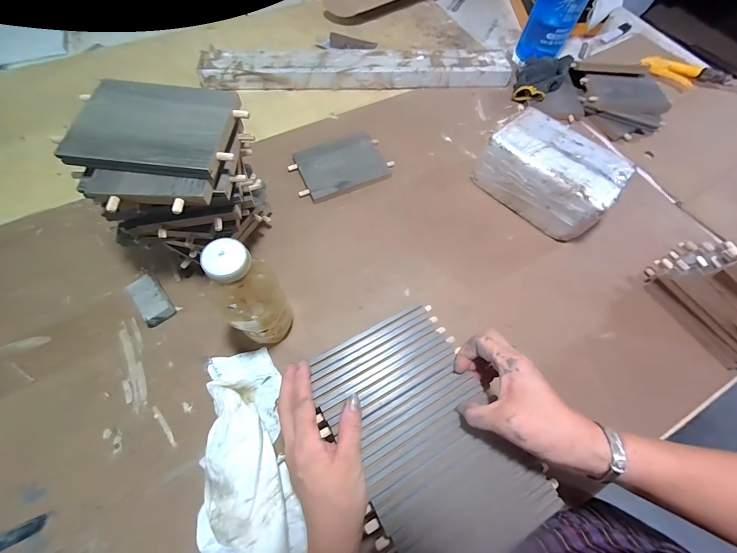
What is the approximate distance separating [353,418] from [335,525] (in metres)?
0.081

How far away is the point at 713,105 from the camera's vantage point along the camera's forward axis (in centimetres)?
72.8

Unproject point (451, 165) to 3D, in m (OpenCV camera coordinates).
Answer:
(0.162, -0.216, 0.610)

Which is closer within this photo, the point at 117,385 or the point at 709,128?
the point at 117,385

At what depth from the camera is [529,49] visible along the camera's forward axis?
2.580 feet

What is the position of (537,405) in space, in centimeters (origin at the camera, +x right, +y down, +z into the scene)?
(14.3, 11.0, 26.5)

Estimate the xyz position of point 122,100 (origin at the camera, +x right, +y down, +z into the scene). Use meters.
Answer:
(-0.270, -0.193, 0.342)

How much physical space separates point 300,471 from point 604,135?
84.4 centimetres

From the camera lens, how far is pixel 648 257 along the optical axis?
54.1 centimetres

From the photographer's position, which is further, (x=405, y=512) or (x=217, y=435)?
(x=217, y=435)

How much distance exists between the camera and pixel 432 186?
0.582 metres

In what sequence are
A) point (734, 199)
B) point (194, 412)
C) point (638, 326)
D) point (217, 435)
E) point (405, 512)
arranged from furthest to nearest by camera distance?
point (734, 199), point (638, 326), point (194, 412), point (217, 435), point (405, 512)

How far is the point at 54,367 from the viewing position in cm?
43.3

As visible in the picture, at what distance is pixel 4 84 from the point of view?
632 mm

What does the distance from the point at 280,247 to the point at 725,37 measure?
200.7 cm

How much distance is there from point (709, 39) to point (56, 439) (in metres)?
2.370

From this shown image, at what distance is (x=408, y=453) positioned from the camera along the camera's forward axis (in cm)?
30.3

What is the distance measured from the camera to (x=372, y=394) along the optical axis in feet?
1.054

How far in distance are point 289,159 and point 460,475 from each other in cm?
55.9

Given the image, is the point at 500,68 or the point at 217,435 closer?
the point at 217,435

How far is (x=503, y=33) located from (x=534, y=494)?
41.44 inches

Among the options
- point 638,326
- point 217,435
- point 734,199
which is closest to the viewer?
point 217,435

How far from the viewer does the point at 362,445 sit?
0.297 m
